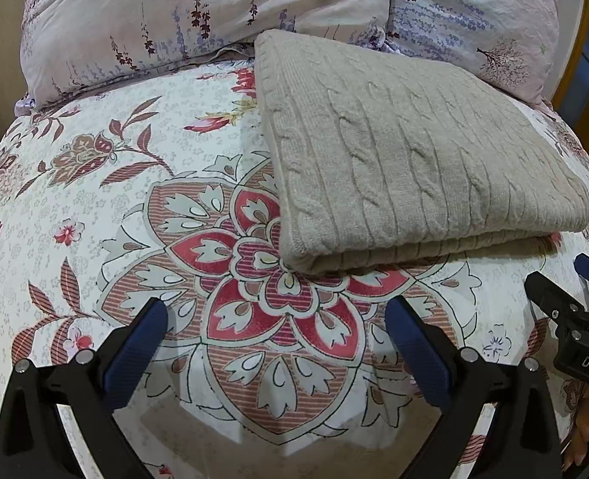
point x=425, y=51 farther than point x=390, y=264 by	14.3 cm.
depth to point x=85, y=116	19.9 cm.
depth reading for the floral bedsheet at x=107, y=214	13.6 cm.
